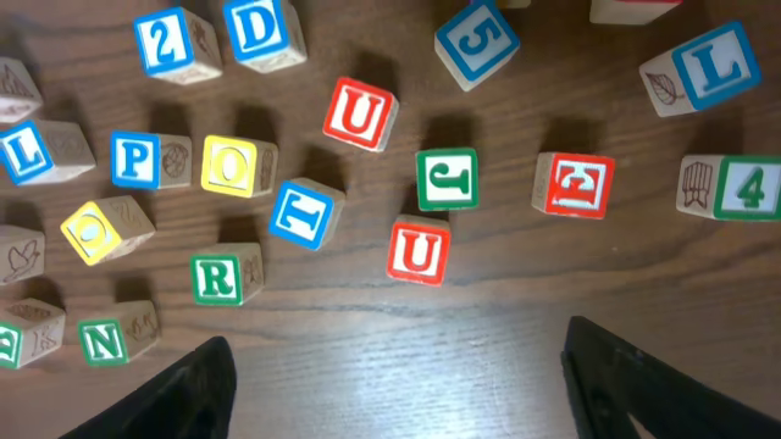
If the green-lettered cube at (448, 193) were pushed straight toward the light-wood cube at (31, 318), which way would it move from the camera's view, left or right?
left
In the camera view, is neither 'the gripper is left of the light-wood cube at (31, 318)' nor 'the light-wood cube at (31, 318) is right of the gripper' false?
no
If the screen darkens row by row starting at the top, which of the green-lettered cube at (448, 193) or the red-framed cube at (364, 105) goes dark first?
the red-framed cube
